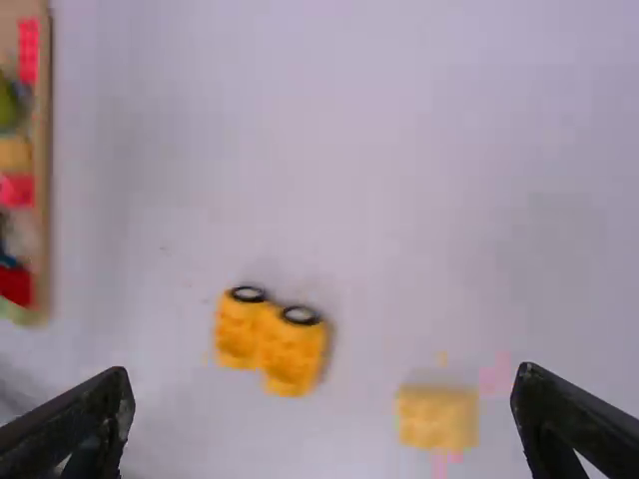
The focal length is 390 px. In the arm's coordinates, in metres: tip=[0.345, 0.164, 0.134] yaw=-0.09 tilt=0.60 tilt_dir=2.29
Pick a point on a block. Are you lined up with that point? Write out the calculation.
Block: at (437, 416)
Spot straight below the gripper: (444, 286)
Gap right in the picture ≈ -0.004 m
Gap up in the picture ≈ -0.086 m
Picture right, in the arm's axes = (cos(yaw), sin(yaw)) = (cos(-0.09), sin(-0.09)) = (0.996, -0.090)
Picture up, in the arm's axes = (-sin(yaw), cos(yaw)) = (0.090, 0.996)
Move = gap right · picture right + gap up · picture up = -0.004 · (0.996, -0.090) + (-0.086) · (0.090, 0.996) = (-0.012, -0.085) m
Goal = tip + move = (0.345, 0.164) + (-0.012, -0.085) = (0.333, 0.079) m
Length of the move = √((-0.012)² + (-0.085)²) = 0.086 m
Lined up (within 0.02 m)? 0.086 ≥ 0.02, so no
